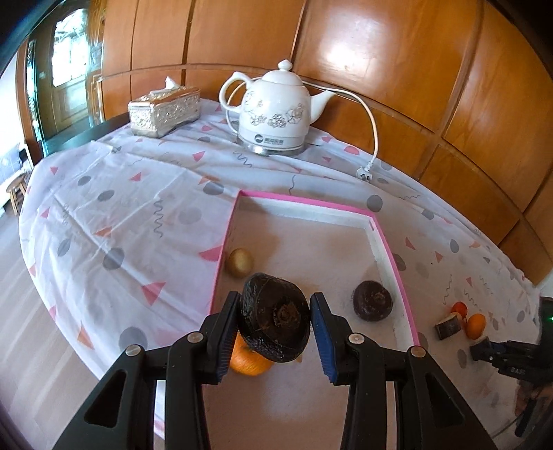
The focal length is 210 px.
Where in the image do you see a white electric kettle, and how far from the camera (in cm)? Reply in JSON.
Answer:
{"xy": [277, 114], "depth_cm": 33.7}

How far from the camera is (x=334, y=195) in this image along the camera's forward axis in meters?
0.33

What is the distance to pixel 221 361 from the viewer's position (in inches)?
2.60

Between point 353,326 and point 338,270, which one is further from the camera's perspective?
point 338,270

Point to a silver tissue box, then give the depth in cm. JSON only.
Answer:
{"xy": [164, 111], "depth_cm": 37.1}

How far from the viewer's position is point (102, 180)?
0.28 metres

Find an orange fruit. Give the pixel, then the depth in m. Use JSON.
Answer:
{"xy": [249, 360], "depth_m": 0.126}

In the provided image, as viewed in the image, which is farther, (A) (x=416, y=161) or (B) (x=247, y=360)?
(A) (x=416, y=161)

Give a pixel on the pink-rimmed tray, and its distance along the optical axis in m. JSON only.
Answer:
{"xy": [304, 203], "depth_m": 0.266}

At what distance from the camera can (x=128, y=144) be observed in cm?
36.3

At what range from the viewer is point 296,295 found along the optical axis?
0.356 ft

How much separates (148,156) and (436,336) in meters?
0.56

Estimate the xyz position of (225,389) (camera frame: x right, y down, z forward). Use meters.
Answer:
(-0.038, 0.115, 0.133)

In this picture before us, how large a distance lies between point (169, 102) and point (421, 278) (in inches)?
23.61

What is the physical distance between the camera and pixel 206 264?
0.691 ft

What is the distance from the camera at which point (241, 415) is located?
0.395ft

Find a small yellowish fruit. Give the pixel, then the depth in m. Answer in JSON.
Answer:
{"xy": [238, 262], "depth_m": 0.191}

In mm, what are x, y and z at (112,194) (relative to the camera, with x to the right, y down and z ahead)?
(-254, -73, 256)

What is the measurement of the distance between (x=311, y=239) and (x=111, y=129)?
0.67 meters

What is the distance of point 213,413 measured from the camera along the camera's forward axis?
117 millimetres

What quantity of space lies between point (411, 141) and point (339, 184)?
0.26 m

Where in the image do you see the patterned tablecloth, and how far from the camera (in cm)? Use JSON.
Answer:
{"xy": [121, 225], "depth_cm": 22.0}

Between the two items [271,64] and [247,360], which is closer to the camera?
[247,360]
